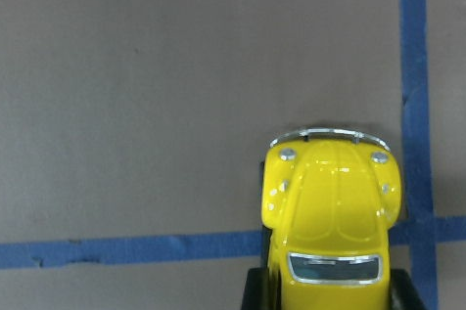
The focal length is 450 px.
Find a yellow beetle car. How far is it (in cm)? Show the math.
Pixel: (331, 180)
Opposite edges: (268, 247), (388, 247)
Size in the image = 388 - 268 = 120 px
True size ~ 3.9 cm
Depth = focal length * true size / size in the image = 450 * 3.9 / 120 = 14.6 cm
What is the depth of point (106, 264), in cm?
17.2
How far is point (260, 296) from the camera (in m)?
0.136
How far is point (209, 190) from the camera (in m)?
0.171
